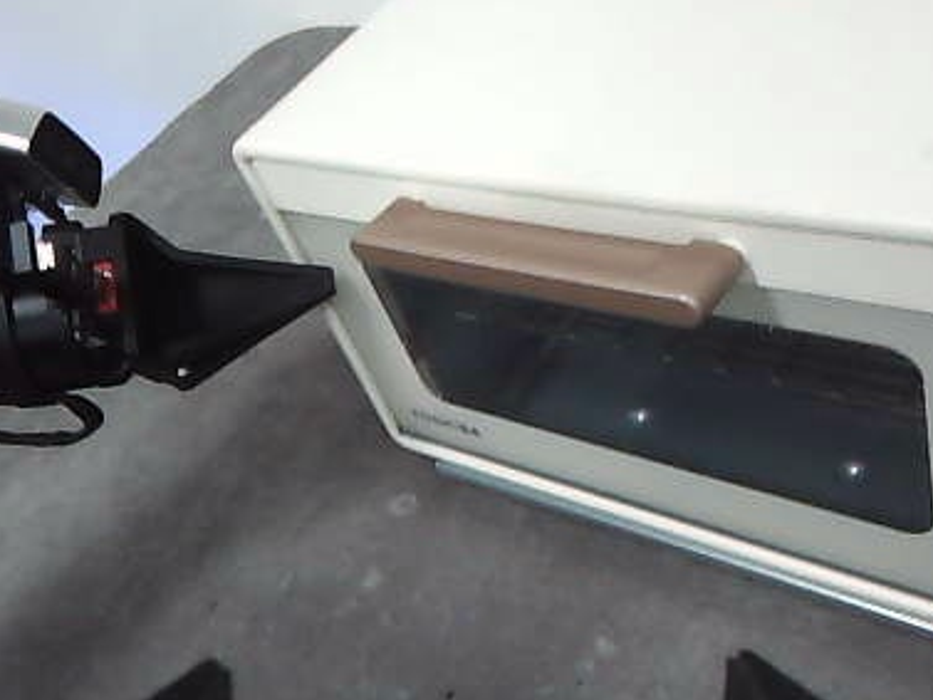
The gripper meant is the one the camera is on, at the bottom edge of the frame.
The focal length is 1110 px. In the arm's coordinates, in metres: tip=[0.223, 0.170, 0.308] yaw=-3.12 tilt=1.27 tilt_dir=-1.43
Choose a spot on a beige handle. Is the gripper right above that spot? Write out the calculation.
Beige handle: at (629, 278)
Spot straight below the gripper: below the image
Offset right in the image ~ 0.015 m
Offset up in the image ~ 0.198 m
Image right, in the arm's axes = (cos(yaw), sin(yaw)) = (cos(-3.12), sin(-3.12)) = (-1.000, -0.022)
Image up, in the arm's axes = (-sin(yaw), cos(yaw)) = (0.022, -1.000)
Move = offset right * image right + offset up * image up = 0.015 * (-1.000, -0.022) + 0.198 * (0.022, -1.000) = (-0.011, -0.198) m
Goal = tip + move = (0.223, 0.170) + (-0.011, -0.198) = (0.212, -0.028) m
Distance to move = sqrt((-0.011)**2 + (-0.198)**2) = 0.198 m
Lined up (within 0.02 m)? 0.198 >= 0.02, so no
